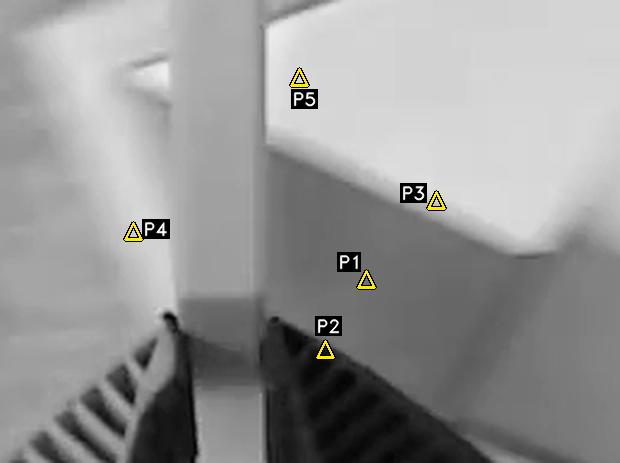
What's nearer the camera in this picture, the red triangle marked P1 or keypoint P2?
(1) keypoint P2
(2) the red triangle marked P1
1
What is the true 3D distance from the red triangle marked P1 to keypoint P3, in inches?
0.7 in.
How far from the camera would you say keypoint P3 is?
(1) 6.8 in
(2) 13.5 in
1
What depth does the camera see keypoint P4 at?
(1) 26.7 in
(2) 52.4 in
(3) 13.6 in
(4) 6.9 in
4
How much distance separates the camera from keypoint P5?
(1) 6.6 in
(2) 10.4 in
1
